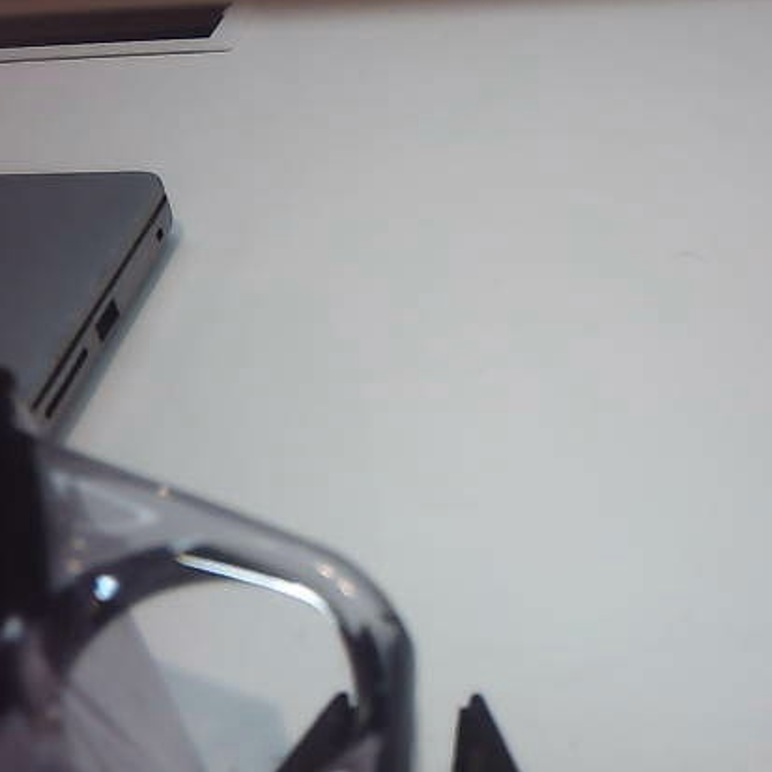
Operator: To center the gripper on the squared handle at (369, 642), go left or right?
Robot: left
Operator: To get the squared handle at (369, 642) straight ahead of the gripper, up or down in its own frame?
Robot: down
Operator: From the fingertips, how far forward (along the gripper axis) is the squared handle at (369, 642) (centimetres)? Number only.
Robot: 5.9
